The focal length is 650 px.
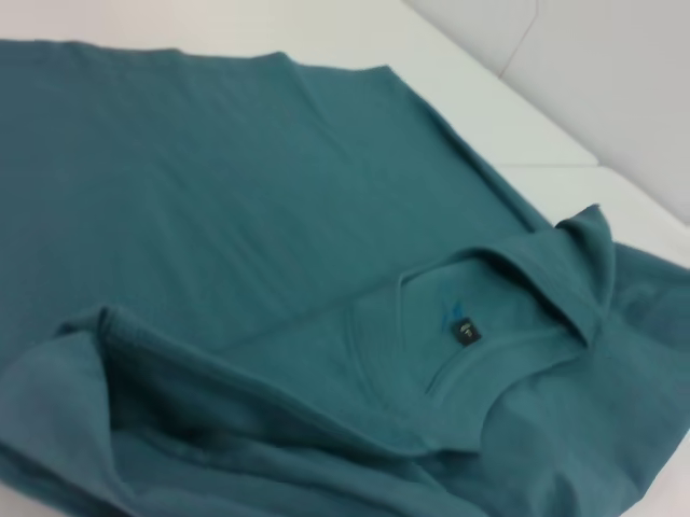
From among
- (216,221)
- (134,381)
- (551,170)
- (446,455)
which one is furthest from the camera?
(551,170)

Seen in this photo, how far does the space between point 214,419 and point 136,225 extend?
122 mm

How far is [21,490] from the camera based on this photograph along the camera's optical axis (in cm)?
21.9

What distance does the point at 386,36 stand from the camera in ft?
2.73

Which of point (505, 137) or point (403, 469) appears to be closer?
point (403, 469)

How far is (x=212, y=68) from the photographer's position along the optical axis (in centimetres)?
52.5

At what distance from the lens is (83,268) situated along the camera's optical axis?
0.972 ft

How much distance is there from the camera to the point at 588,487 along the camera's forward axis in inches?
12.73

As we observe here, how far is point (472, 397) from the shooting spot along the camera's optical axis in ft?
1.12

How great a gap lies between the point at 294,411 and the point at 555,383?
7.32 inches

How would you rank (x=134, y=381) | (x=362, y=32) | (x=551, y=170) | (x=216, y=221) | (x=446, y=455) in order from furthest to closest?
1. (x=362, y=32)
2. (x=551, y=170)
3. (x=216, y=221)
4. (x=446, y=455)
5. (x=134, y=381)

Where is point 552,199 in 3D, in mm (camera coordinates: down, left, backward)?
(-61, -208, -639)

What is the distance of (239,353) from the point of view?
0.972 feet

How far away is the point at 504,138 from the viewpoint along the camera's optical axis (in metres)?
0.72

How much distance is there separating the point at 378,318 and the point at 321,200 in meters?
0.11

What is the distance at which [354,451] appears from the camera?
28.0 cm

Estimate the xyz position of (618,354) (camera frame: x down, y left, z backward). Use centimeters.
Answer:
(6.1, -18.3, -43.4)

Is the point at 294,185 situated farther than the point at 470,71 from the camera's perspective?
No

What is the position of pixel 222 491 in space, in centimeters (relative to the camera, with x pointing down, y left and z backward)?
(8.5, 4.2, -24.4)

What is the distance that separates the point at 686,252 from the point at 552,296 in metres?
0.34

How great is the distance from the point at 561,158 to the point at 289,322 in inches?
21.06

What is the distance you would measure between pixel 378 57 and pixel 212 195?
16.85 inches

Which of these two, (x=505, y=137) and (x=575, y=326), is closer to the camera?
(x=575, y=326)
